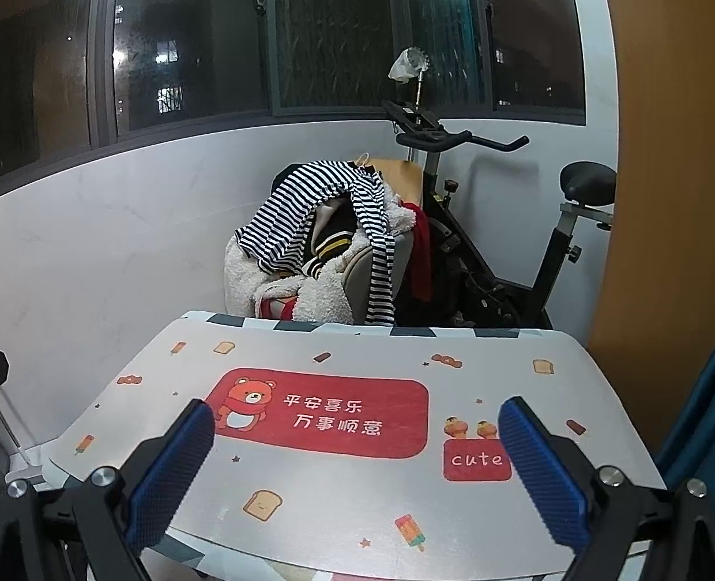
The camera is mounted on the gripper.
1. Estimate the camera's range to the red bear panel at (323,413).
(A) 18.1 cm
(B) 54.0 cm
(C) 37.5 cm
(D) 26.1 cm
(B)
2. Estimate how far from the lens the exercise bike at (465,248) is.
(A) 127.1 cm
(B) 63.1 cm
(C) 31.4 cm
(A)
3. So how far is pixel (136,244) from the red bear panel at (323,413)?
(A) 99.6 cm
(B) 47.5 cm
(A)
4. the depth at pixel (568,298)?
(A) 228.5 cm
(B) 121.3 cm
(B)
